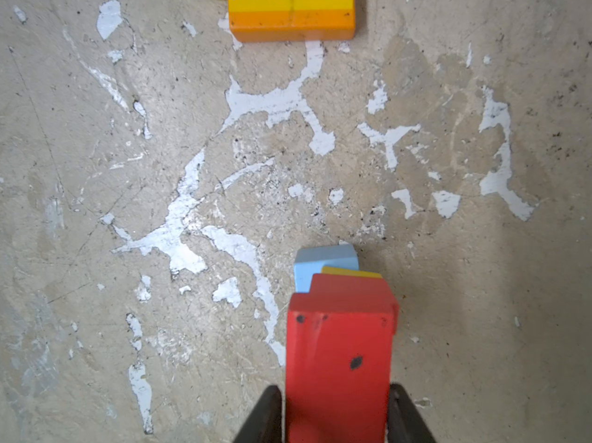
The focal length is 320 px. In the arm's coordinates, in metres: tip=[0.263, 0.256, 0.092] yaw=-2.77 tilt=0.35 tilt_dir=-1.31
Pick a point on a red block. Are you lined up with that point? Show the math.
Red block: pixel (340, 319)
Going straight down, the gripper lands at: (328, 404)
Gap right in the image ≈ 0.004 m
Gap up in the image ≈ 0.029 m
Image right, in the arm's axes = (cos(yaw), sin(yaw)) = (cos(-2.77), sin(-2.77)) = (-0.932, -0.363)
Image up, in the arm's axes = (-sin(yaw), cos(yaw)) = (0.363, -0.932)
Move = gap right * image right + gap up * image up = 0.004 * (-0.932, -0.363) + 0.029 * (0.363, -0.932) = (0.007, -0.028) m
New position = tip + move = (0.263, 0.256) + (0.007, -0.028) = (0.270, 0.228) m
Distance to move = sqrt(0.007^2 + (-0.028)^2) = 0.029 m
Lined up (within 0.02 m)? 0.029 >= 0.02, so no
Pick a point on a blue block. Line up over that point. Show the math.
Blue block: pixel (337, 255)
Going straight down, the gripper lands at: (328, 404)
Gap right in the image ≈ 0.007 m
Gap up in the image ≈ 0.031 m
Image right, in the arm's axes = (cos(yaw), sin(yaw)) = (cos(-2.77), sin(-2.77)) = (-0.932, -0.363)
Image up, in the arm's axes = (-sin(yaw), cos(yaw)) = (0.363, -0.932)
Move = gap right * image right + gap up * image up = 0.007 * (-0.932, -0.363) + 0.031 * (0.363, -0.932) = (0.005, -0.031) m
New position = tip + move = (0.263, 0.256) + (0.005, -0.031) = (0.268, 0.225) m
Distance to move = sqrt(0.005^2 + (-0.031)^2) = 0.031 m
Lined up before the move (within 0.02 m)? 0.031 >= 0.02, so no
